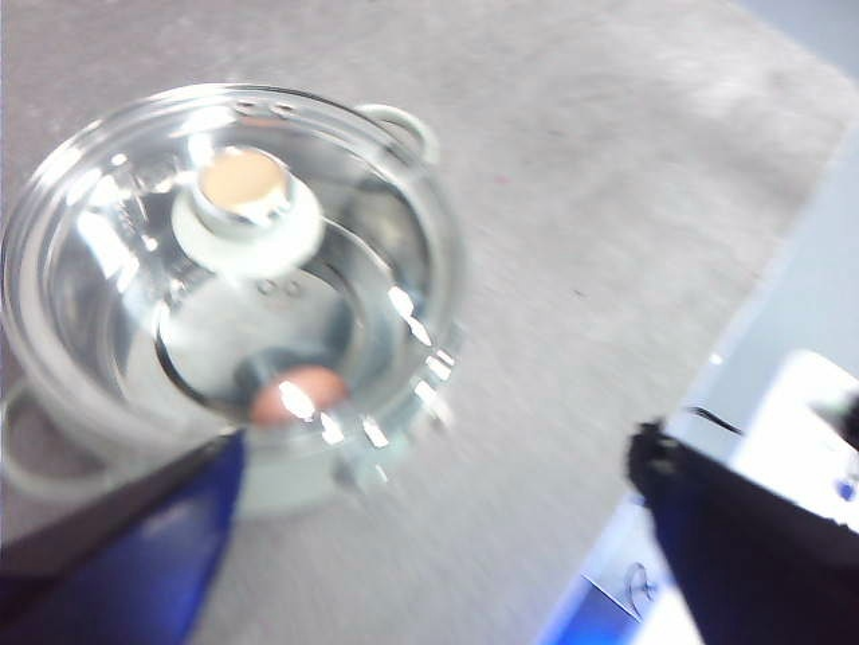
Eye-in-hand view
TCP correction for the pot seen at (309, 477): 0.071 meters to the left, 0.125 meters down
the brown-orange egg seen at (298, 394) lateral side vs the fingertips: Left
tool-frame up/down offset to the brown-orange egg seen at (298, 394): 0.097 meters down
